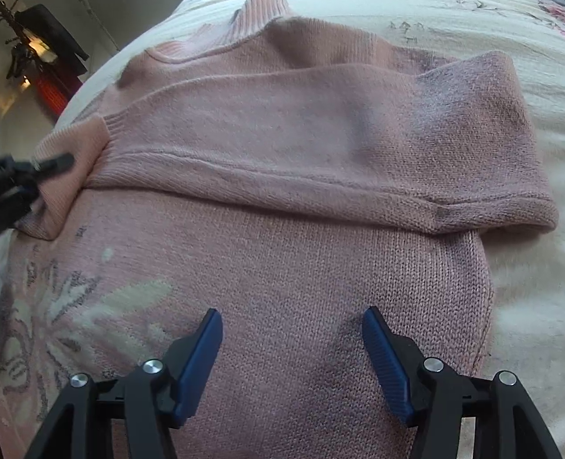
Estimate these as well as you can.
**How far from the camera would you say the point at (281, 179) is? Answer in millimeters.**
151

**please estimate depth for the point at (481, 270)
Answer in millimeters.**
101

**What's the depth to the point at (467, 109)? Answer in millimeters.**
129

**Of the point at (341, 197) and the point at (335, 61), which is a longer way from the camera?**
point at (335, 61)

**For the log: distance between the point at (335, 61) and the point at (281, 179)? Answer in millimeters.**
121

